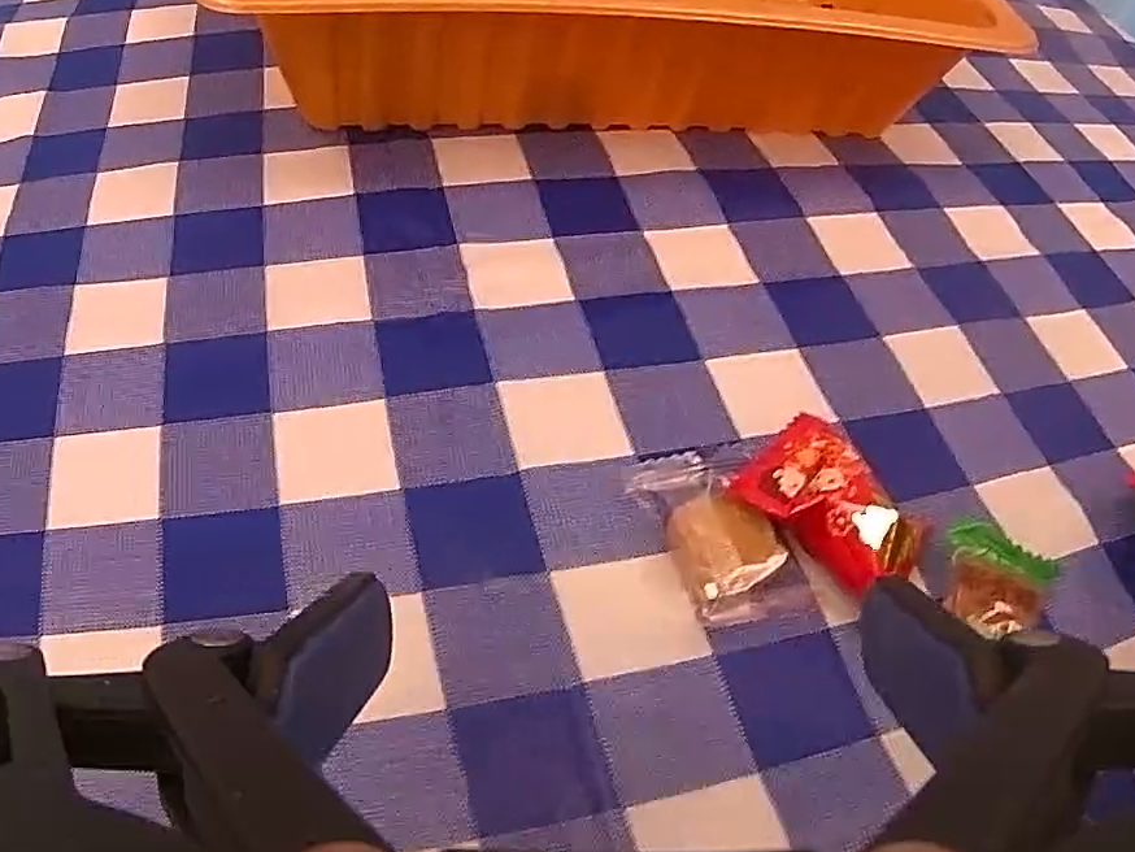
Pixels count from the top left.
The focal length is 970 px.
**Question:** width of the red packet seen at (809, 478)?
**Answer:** 23 millimetres

